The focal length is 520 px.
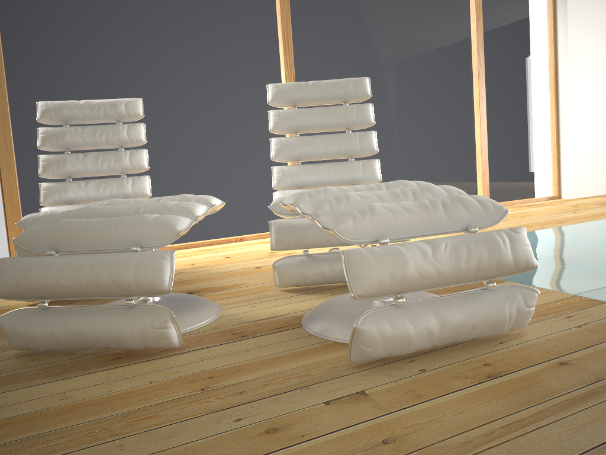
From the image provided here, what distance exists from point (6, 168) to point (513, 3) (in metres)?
4.39

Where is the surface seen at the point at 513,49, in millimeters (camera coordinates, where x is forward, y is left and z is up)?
(4848, -1944, 1498)

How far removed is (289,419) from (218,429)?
14cm

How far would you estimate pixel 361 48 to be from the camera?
13.6 feet

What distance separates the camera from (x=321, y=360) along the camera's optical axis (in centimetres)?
138

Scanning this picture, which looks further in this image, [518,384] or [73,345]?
[73,345]

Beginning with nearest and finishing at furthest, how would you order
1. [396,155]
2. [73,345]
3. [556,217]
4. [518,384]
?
[518,384]
[73,345]
[556,217]
[396,155]

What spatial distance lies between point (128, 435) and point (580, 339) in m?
1.15

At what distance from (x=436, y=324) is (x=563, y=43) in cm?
464

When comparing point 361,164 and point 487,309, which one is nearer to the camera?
point 487,309

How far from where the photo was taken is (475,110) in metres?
4.68

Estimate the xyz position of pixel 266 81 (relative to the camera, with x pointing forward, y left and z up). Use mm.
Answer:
(3808, 264, 945)

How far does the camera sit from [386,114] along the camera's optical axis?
4.27 meters

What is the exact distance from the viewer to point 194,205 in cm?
176

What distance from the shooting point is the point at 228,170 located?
146 inches

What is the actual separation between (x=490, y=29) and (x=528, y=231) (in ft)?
7.47

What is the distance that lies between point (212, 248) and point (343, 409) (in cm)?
252

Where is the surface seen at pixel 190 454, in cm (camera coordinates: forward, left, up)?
(97, 21, -45)

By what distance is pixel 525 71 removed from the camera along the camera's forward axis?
493cm

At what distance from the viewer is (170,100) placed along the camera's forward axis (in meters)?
3.51

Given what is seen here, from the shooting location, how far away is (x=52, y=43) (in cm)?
319

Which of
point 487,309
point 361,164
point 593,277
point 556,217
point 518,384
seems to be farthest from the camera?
point 556,217

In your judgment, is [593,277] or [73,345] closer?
[73,345]
